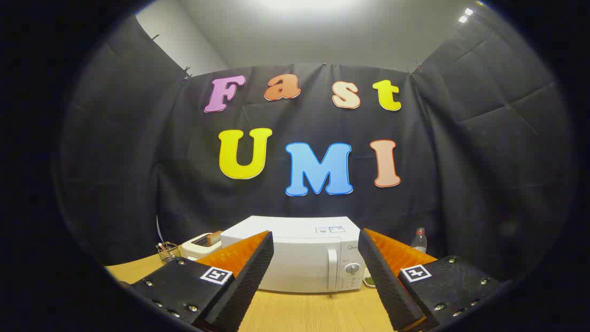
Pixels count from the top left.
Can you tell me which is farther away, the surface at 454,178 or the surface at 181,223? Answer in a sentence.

Of the pair the surface at 454,178 and the surface at 181,223, the one farther out is the surface at 181,223.

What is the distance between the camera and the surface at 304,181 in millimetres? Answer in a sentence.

The distance from the camera to the surface at 304,181 is 872 millimeters.

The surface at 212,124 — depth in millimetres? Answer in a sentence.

The estimated depth of the surface at 212,124 from the camera is 949 millimeters.

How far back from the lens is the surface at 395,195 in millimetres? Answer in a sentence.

The camera depth at the surface at 395,195 is 788 millimeters.

